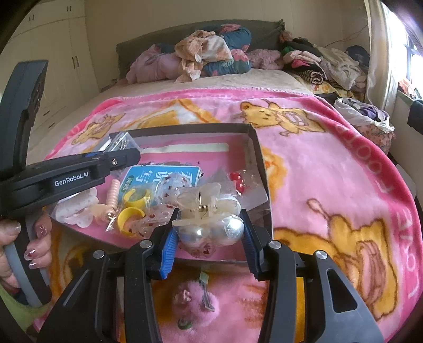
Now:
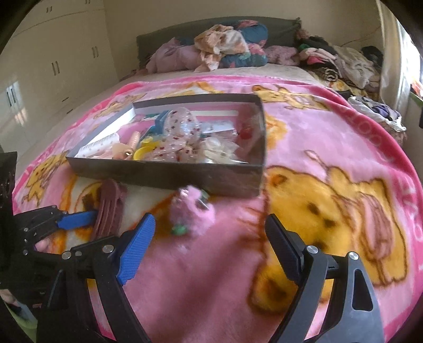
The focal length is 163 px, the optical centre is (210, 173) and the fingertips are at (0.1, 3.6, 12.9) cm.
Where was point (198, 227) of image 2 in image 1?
[205, 323]
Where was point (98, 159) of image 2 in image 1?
[79, 228]
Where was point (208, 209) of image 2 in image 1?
[212, 310]
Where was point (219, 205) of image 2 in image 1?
[220, 286]
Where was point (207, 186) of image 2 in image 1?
[206, 271]
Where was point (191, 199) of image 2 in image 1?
[195, 303]
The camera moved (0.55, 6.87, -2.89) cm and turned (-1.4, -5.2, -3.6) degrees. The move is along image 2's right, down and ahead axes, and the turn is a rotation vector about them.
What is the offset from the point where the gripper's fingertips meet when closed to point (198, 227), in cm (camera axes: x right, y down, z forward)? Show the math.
In image 1: (205, 323)
Lens distortion: too large to triangulate
Depth ≈ 11.3 cm
Right of the camera ≈ -0.9 cm
Down from the camera ≈ 3.9 cm
Offset = (right, down, depth) - fingertips = (-0.9, 3.9, 11.3) - (0.1, 3.6, 12.9) = (-1.0, 0.3, -1.6) cm
Between the fingers? yes
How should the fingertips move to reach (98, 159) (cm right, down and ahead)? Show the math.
In image 1: (79, 228)
Lens distortion: too large to triangulate
Depth ≈ 16.3 cm
Right of the camera ≈ -13.5 cm
Down from the camera ≈ -1.7 cm
Offset = (right, down, depth) - fingertips = (-13.5, -1.7, 16.3) - (0.1, 3.6, 12.9) = (-13.6, -5.3, 3.4) cm
Between the fingers? no
